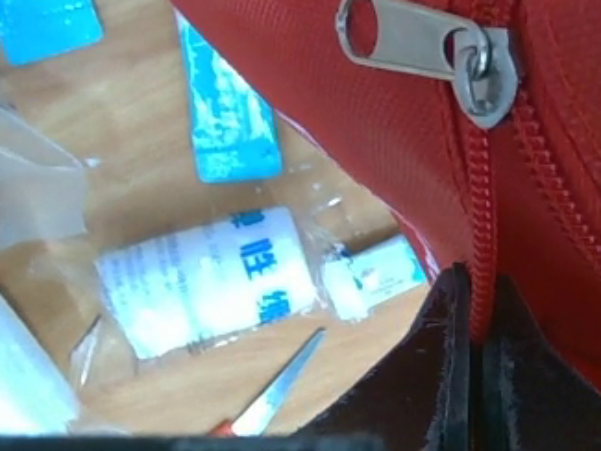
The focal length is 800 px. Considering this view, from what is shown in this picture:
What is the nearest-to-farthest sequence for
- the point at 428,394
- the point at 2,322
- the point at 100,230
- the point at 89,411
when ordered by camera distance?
the point at 428,394 → the point at 2,322 → the point at 100,230 → the point at 89,411

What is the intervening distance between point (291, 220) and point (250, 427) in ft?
0.287

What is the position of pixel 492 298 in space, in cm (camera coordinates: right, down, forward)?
(2.9, 1.1, 11.7)

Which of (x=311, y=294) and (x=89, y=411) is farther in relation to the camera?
(x=89, y=411)

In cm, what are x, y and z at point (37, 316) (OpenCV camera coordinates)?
(-7.6, 2.7, 26.3)

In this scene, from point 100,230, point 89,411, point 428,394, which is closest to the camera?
point 428,394

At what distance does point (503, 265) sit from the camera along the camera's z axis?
12.5 cm

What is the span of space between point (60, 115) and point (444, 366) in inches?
6.82

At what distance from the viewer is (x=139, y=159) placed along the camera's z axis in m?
0.250

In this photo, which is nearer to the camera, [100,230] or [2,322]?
[2,322]

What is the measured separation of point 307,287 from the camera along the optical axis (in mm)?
241

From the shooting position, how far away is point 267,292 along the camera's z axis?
0.237 metres

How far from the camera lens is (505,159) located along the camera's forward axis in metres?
0.108

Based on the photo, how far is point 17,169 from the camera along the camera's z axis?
23.7 cm

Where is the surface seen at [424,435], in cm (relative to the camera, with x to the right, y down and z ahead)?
(1.2, 2.0, 7.7)

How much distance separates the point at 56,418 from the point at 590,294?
17.2cm

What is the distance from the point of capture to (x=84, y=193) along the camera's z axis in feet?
0.816

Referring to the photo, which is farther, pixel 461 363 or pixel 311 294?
pixel 311 294

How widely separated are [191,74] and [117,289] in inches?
2.47

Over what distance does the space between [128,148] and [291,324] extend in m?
0.078

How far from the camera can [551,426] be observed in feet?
0.252

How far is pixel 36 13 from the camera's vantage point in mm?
226
